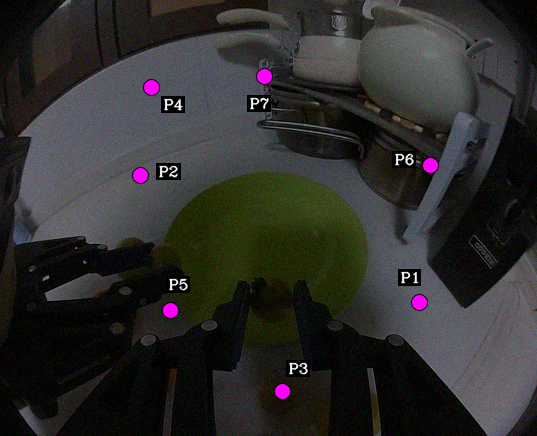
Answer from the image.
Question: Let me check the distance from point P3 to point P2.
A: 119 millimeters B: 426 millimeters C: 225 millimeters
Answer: B

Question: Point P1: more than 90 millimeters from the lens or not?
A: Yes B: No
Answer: A

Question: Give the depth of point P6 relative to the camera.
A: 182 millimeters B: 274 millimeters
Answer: A

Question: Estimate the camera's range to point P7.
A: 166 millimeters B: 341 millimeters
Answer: B

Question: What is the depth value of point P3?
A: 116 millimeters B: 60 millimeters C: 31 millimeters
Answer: A

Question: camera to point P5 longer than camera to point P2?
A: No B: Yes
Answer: A

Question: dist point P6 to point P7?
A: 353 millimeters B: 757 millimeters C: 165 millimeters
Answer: A

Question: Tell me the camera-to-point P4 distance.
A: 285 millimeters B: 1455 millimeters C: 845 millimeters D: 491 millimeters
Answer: A

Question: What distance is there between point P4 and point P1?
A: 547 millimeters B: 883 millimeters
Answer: A

